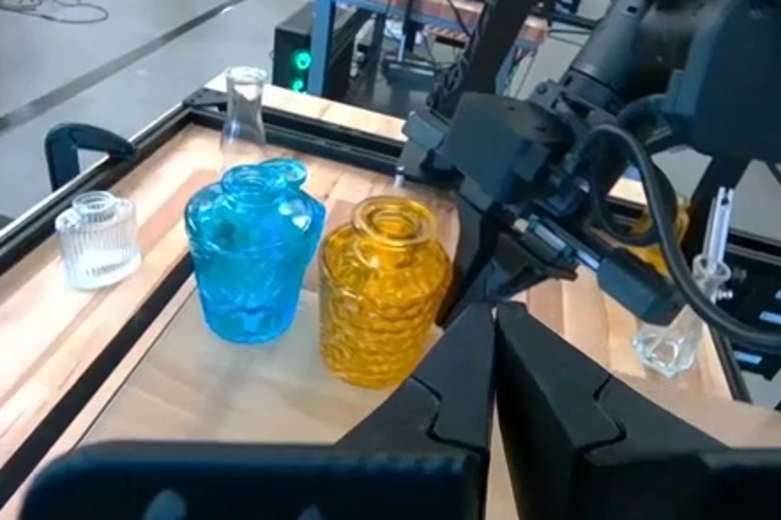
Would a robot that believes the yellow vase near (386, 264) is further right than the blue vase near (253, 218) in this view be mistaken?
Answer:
no
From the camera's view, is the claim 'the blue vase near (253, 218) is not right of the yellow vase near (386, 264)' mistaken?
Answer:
no
